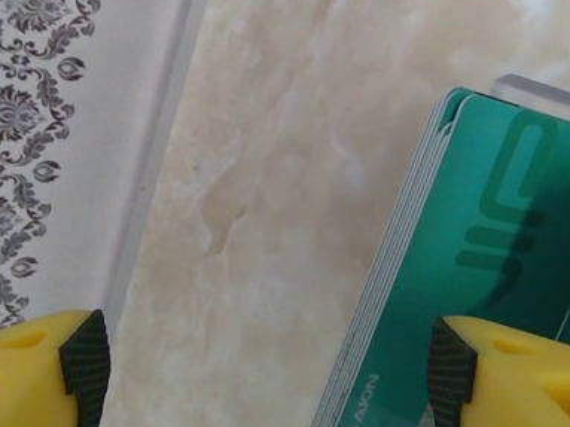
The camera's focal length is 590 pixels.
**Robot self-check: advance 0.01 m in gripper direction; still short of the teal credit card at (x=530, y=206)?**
yes

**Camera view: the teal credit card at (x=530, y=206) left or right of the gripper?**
Right, I think.

